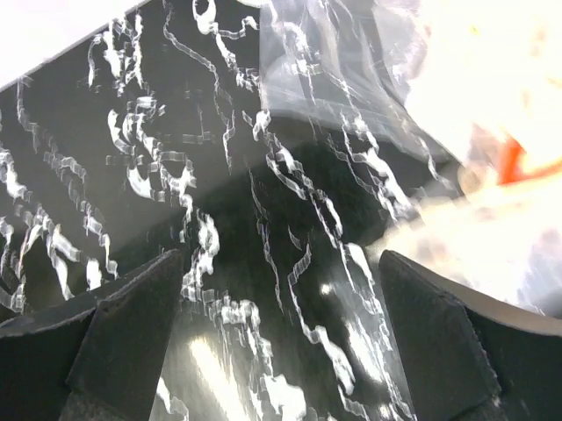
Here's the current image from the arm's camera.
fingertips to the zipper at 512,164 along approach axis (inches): 3
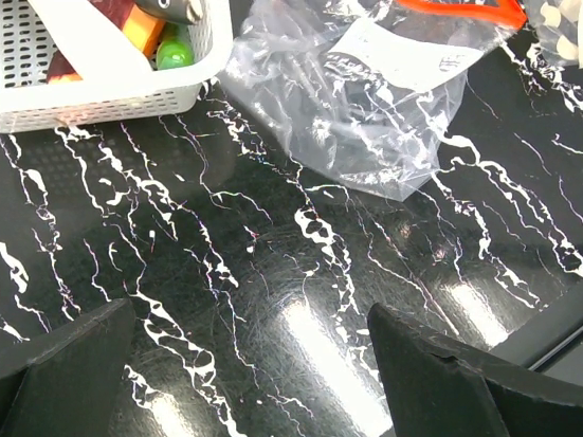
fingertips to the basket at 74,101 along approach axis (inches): 8
